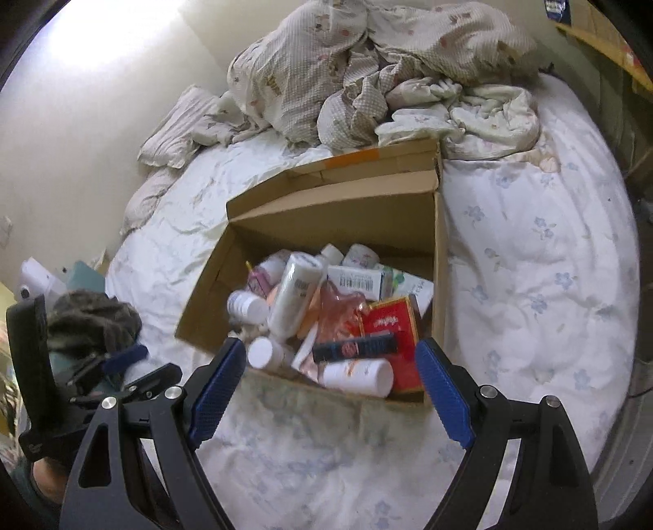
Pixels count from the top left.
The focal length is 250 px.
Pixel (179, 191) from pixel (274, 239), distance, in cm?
about 89.0 centimeters
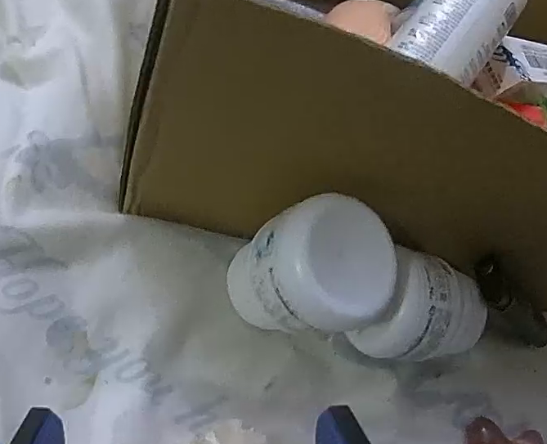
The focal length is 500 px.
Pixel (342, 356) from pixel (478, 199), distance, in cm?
about 7.1 centimeters
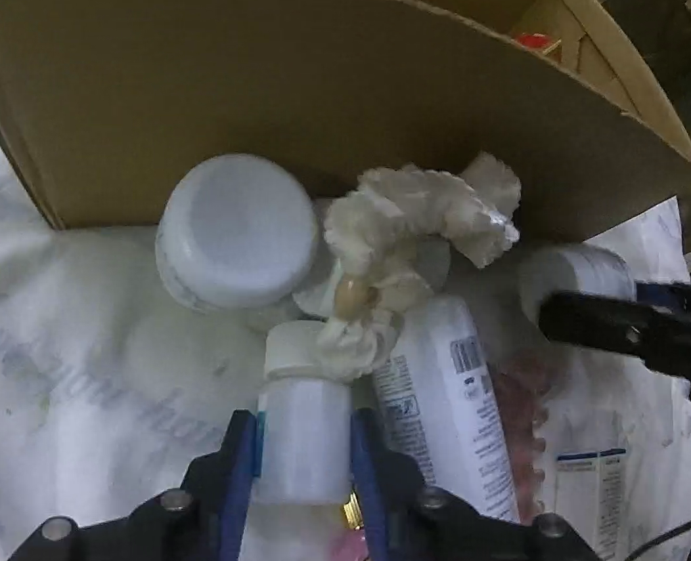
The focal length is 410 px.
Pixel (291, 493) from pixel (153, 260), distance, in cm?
about 8.5 centimeters
